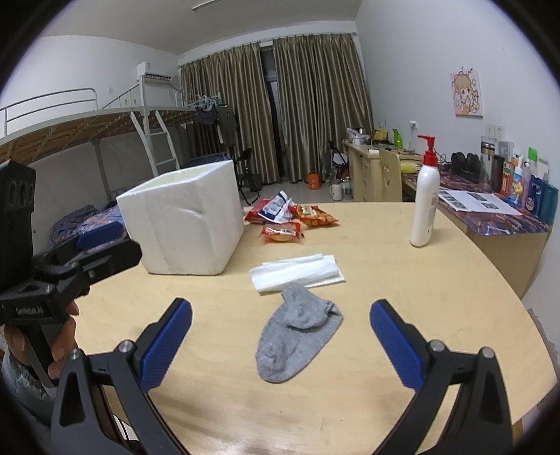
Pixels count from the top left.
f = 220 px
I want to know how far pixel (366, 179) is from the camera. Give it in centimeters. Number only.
170.5
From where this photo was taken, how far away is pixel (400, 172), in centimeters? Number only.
75.1
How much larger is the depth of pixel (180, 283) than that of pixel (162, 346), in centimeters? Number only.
25.8
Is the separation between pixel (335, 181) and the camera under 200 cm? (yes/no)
no
